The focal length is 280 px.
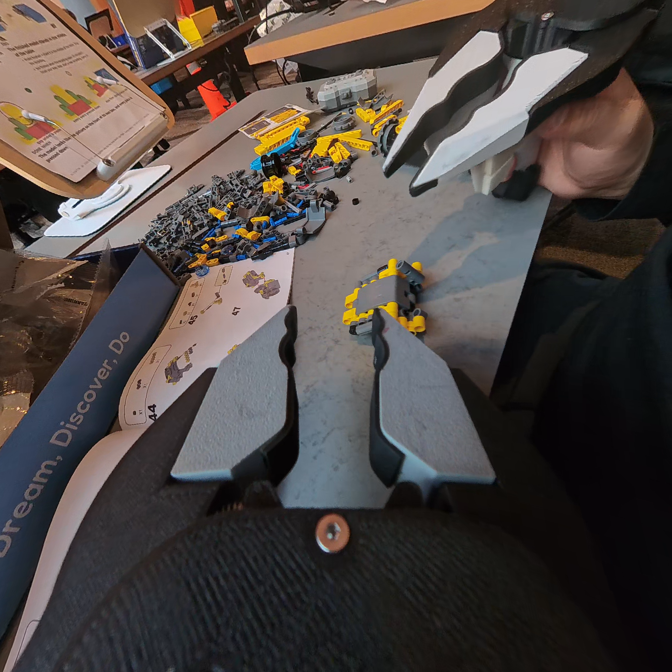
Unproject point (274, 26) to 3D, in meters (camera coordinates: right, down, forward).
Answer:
(-0.270, -1.362, 1.239)

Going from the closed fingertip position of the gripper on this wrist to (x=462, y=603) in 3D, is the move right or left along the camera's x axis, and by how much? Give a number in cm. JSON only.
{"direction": "right", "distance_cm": 1.9}

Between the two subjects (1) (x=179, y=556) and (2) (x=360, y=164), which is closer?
(1) (x=179, y=556)

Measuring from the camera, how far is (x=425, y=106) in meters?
0.17

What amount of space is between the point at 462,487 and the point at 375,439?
0.02 meters

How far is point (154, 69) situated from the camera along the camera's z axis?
1486mm

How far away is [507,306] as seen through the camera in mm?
195

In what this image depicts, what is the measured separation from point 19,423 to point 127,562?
189 millimetres

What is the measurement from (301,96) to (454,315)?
2.307 ft

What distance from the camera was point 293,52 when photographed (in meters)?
0.66

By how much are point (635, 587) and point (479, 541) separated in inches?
6.24

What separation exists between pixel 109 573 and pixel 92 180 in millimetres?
528

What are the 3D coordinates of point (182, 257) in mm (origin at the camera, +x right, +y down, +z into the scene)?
(-184, -94, 336)

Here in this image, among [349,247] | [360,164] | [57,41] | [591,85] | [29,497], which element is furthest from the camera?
[57,41]

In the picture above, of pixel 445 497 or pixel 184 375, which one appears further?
pixel 184 375

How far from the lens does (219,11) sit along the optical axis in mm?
2515

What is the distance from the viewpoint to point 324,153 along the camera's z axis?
0.41 metres

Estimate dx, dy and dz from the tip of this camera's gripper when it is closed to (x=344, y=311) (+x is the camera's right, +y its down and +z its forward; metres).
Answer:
(0.007, -0.005, 0.078)

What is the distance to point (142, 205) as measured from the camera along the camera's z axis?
48.7 centimetres

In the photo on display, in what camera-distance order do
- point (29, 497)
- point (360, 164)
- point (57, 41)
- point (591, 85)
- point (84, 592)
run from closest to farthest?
point (84, 592) → point (591, 85) → point (29, 497) → point (360, 164) → point (57, 41)

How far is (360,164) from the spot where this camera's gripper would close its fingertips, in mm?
308

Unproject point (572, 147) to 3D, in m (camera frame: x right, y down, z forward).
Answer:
(0.167, -0.133, 0.200)

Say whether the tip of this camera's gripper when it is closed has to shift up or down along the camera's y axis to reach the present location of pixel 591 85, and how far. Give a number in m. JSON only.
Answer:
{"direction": "up", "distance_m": 0.111}

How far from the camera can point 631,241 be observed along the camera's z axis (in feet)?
3.20

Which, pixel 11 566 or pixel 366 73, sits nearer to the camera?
pixel 11 566

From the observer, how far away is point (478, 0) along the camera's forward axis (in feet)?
1.53

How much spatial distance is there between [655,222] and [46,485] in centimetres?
161.6
